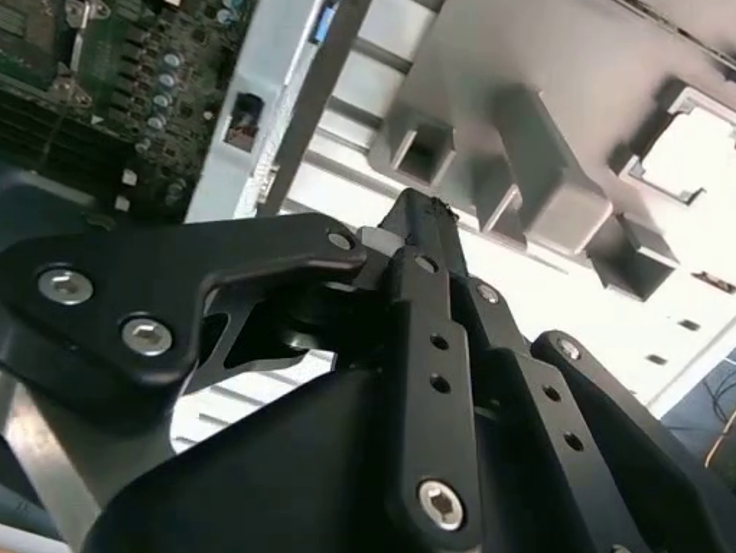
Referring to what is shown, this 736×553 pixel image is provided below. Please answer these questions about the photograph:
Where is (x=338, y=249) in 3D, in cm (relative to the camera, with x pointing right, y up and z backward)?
(-0.6, 0.5, -11.0)

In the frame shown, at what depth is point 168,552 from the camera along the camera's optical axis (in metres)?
0.054

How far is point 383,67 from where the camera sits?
13.28 inches

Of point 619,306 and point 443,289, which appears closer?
point 443,289

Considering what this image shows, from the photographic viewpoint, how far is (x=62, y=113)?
1.148 ft

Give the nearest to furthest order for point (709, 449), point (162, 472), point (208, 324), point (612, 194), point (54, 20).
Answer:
point (162, 472)
point (208, 324)
point (54, 20)
point (612, 194)
point (709, 449)

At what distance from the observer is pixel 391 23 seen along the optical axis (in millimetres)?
323

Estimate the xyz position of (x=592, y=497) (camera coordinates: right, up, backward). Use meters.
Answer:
(0.029, -0.028, -0.074)

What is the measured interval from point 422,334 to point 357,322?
0.022m

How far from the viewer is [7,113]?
350 millimetres

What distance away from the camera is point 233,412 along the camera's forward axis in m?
0.507

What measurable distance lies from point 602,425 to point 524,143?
0.209 meters

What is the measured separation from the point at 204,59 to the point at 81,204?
13.2 cm

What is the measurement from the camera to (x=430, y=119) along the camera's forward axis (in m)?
0.347

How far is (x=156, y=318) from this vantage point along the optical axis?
0.076 m

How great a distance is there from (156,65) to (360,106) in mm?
122

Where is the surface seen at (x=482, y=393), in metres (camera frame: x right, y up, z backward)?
(0.021, -0.021, -0.103)

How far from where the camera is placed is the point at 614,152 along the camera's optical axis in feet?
1.151

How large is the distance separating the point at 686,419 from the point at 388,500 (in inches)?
73.11

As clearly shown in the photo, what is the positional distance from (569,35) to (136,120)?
263 mm

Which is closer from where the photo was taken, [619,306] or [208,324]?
[208,324]

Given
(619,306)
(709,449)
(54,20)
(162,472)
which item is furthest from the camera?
(709,449)

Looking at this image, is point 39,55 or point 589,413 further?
point 39,55
